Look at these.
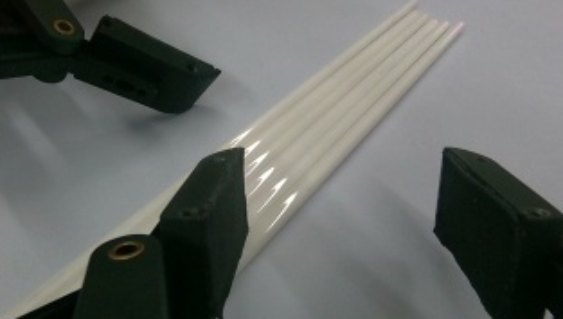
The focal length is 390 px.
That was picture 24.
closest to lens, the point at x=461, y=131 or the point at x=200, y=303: The point at x=200, y=303.
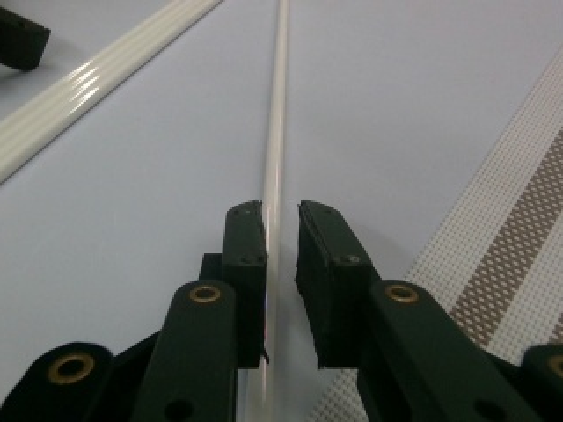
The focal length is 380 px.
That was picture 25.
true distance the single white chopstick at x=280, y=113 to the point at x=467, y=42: 8 cm.
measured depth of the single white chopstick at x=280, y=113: 15 cm.
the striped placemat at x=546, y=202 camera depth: 13 cm.
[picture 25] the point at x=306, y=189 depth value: 13 cm.
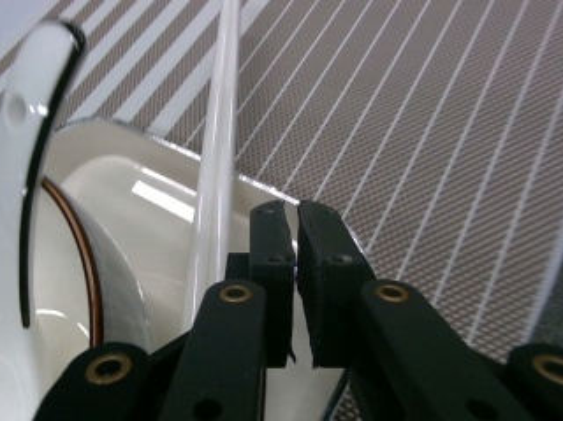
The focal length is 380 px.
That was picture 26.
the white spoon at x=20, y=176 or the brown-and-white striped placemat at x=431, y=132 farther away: The brown-and-white striped placemat.
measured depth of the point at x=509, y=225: 13 cm.
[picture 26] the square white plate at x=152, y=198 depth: 16 cm.
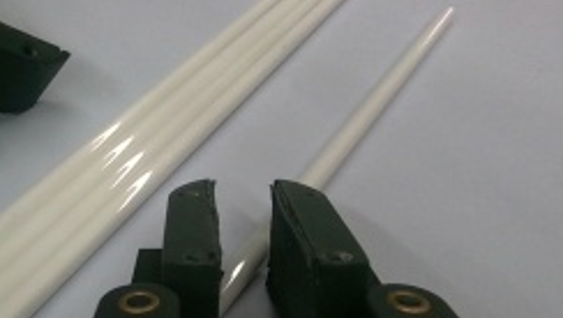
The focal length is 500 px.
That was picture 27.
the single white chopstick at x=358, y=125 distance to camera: 13 cm.
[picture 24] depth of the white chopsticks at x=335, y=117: 13 cm.
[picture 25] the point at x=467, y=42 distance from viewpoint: 16 cm.
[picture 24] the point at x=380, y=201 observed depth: 12 cm.
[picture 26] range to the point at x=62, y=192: 8 cm.
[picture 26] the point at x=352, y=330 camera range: 8 cm.
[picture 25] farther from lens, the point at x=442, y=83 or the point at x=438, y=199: The point at x=442, y=83.
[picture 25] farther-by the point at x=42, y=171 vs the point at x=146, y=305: 3 cm.
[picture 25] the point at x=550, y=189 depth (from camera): 13 cm.
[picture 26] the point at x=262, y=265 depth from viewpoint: 8 cm.
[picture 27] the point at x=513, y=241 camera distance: 12 cm.
